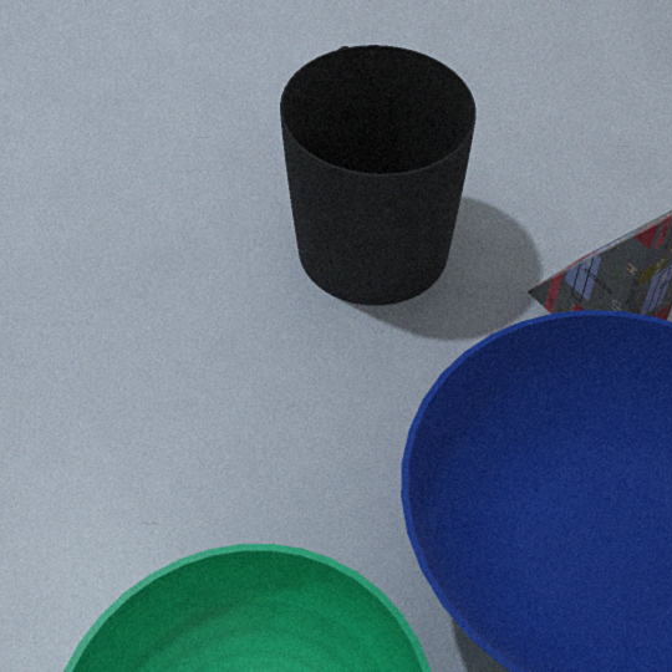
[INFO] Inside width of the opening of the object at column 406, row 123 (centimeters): 9.0
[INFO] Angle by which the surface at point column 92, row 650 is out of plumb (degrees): 11
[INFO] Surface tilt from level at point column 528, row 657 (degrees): 50
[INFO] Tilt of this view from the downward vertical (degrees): 37
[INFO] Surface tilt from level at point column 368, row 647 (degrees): 55
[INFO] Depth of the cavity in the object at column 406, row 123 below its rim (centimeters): 9.4
